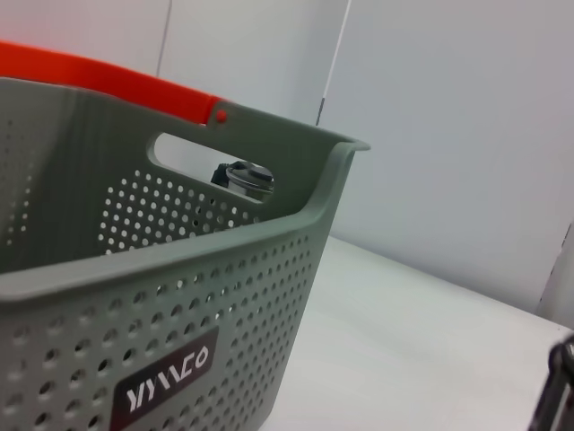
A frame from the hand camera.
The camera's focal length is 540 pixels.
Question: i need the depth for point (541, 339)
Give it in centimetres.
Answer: 66.1 centimetres.

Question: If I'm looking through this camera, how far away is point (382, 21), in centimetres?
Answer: 82.3 centimetres.

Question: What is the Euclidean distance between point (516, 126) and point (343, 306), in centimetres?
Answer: 39.3 centimetres.

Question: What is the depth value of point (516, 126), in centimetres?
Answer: 77.6 centimetres.

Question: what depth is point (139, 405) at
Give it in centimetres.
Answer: 19.1 centimetres.

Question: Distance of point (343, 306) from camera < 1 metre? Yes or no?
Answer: Yes.

